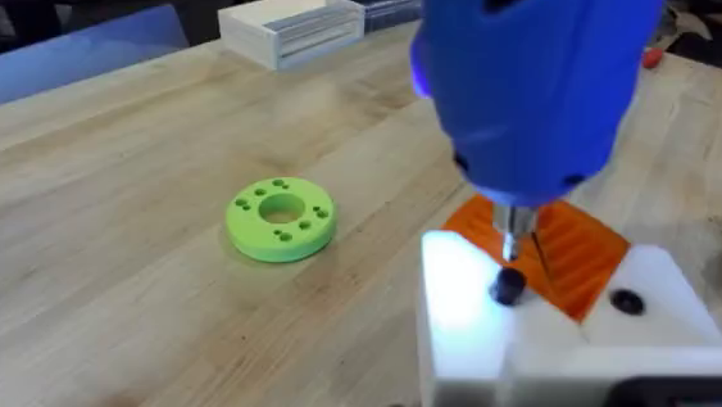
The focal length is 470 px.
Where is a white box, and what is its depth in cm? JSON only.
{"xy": [281, 30], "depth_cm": 61.6}
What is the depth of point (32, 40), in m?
1.259
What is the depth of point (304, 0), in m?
0.707
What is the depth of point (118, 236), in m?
0.371
